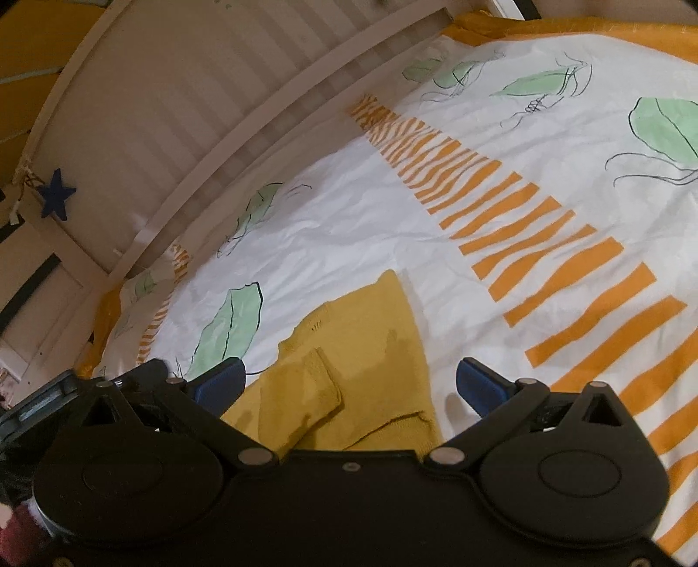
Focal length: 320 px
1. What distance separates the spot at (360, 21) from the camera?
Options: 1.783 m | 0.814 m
0.814 m
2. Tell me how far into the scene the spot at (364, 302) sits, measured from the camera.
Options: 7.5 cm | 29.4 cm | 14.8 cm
29.4 cm
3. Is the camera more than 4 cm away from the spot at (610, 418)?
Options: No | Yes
Yes
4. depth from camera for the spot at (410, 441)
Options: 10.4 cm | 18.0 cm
18.0 cm
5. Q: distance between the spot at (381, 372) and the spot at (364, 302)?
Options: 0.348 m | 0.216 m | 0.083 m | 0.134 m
0.083 m
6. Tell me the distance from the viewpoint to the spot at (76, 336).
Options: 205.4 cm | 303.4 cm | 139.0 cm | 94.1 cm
94.1 cm
